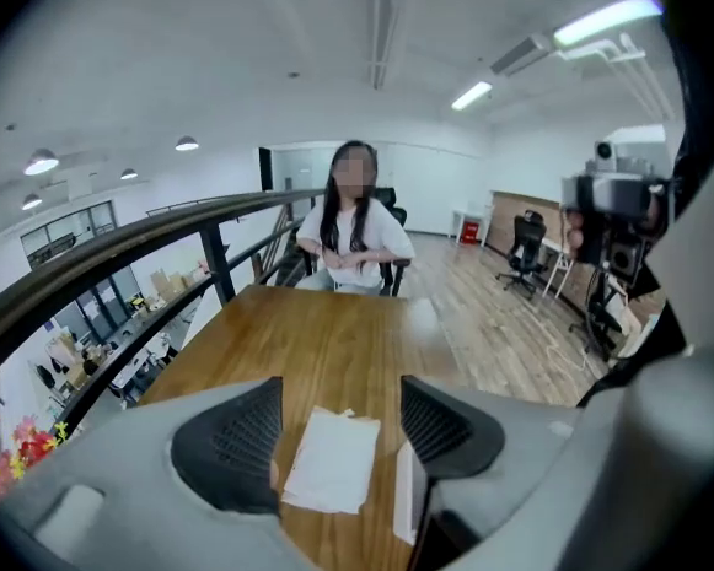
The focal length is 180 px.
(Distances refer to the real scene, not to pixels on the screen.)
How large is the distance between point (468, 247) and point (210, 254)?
4825mm

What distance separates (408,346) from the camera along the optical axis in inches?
15.44

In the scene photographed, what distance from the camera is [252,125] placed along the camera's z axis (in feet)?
11.22

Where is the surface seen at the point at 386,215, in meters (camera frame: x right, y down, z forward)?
(0.136, -0.319, 0.815)

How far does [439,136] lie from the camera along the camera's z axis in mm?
3662

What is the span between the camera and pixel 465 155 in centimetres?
381.6

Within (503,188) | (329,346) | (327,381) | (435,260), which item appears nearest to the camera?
(327,381)

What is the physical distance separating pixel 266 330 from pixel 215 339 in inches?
4.86

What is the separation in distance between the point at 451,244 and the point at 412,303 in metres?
4.25

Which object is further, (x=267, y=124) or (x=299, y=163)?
(x=299, y=163)

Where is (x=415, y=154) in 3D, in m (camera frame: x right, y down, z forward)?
(1.489, -3.253, 3.983)

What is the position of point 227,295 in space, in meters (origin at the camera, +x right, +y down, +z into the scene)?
(-0.472, 0.035, 0.592)

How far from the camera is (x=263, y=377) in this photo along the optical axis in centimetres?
29.5

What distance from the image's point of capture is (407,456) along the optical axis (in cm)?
17.2

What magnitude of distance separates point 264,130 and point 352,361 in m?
5.64

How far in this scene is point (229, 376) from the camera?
28.3cm

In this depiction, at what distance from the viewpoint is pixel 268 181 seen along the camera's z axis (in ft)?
16.74

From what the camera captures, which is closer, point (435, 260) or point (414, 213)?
point (435, 260)

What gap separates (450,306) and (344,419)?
1.94 metres

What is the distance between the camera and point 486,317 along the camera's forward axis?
1.73m

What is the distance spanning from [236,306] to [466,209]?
18.170ft

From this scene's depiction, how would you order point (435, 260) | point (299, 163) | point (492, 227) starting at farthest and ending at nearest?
1. point (299, 163)
2. point (492, 227)
3. point (435, 260)
